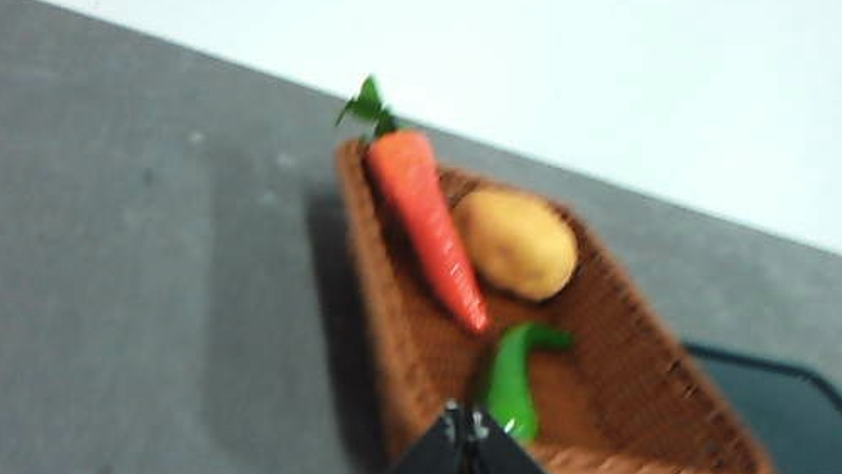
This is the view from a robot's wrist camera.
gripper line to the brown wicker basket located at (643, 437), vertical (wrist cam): down by 15.5 centimeters
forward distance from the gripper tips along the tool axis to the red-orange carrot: 35.2 centimeters
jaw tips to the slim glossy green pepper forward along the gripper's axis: 20.3 centimeters
